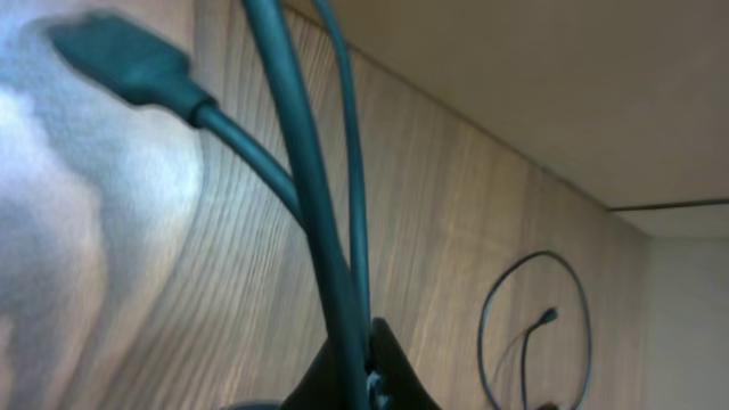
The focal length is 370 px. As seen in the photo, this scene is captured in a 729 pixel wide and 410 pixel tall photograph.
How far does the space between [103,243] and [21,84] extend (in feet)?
0.260

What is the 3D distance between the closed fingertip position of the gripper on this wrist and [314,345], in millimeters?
151

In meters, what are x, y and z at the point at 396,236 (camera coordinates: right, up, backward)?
(0.023, -0.022, -0.274)

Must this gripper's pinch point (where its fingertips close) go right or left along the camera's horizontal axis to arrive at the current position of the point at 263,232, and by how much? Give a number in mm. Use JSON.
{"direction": "left", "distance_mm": 60}

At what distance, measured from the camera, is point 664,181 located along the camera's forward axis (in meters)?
0.343

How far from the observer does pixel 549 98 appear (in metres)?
0.260

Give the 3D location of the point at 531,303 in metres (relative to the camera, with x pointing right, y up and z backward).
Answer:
(0.161, -0.094, -0.356)

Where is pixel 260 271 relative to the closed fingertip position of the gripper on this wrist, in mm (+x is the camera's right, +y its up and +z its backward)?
(-61, -5, -123)

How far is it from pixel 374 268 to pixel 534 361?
0.210 m

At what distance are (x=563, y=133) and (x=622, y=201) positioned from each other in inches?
6.97

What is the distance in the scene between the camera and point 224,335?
8.07 inches

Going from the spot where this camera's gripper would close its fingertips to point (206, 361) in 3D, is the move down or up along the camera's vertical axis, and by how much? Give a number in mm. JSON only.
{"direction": "down", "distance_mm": 50}

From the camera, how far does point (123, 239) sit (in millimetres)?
183

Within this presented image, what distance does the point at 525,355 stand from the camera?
0.346 metres

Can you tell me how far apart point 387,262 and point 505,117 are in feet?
0.500

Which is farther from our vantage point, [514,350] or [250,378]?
[514,350]

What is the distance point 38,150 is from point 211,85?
0.285 feet

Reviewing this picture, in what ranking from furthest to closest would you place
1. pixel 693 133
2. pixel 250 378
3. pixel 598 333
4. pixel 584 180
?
pixel 598 333 > pixel 584 180 > pixel 693 133 > pixel 250 378

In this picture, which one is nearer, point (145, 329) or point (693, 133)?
point (145, 329)

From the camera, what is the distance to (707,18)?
0.557 feet

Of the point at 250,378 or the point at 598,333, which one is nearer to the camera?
the point at 250,378

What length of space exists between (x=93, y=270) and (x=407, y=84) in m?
0.233

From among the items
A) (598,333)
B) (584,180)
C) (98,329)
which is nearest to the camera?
(98,329)

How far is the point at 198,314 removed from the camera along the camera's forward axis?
7.81 inches

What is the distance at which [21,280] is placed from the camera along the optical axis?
6.36 inches

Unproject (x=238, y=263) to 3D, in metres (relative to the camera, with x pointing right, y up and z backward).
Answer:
(-0.073, -0.033, -0.212)

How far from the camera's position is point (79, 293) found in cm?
17.2
